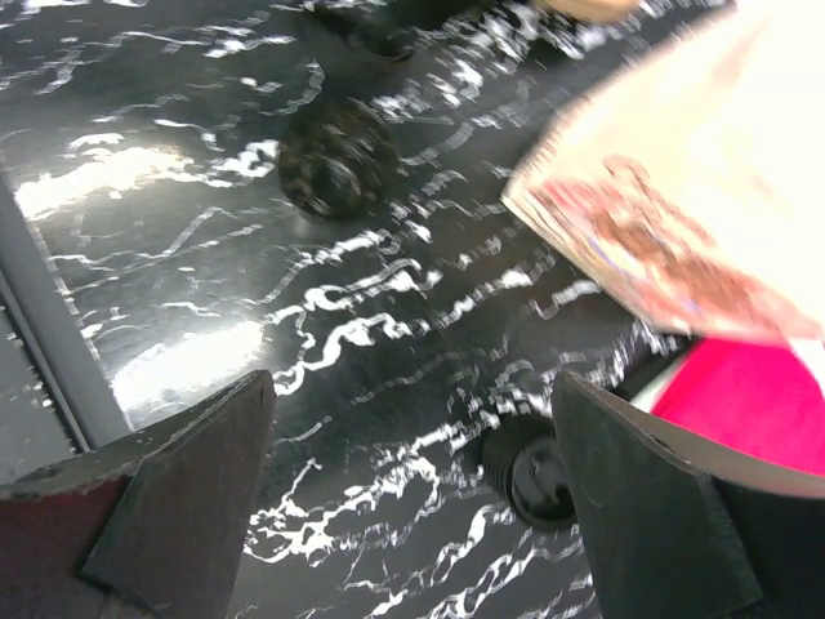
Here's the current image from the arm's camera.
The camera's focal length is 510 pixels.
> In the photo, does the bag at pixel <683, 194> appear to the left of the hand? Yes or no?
no
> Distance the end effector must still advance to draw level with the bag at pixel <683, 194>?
Around 6.1 in to go.
